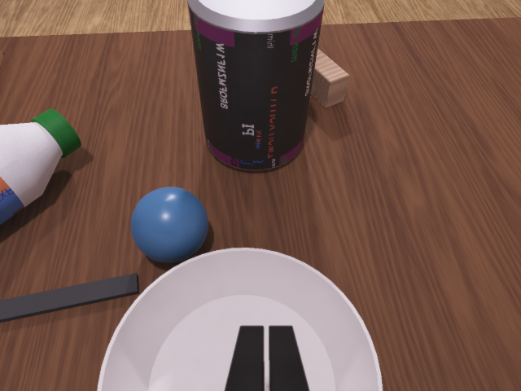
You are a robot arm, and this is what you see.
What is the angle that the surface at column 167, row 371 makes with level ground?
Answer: 0 deg
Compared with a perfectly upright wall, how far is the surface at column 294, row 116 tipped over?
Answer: 0 deg
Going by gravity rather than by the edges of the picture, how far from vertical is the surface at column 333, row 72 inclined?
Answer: 90 deg
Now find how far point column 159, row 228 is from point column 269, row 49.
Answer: 4.2 inches
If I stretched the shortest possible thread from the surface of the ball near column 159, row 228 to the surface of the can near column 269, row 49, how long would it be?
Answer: 1.8 inches
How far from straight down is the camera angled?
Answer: 37 deg
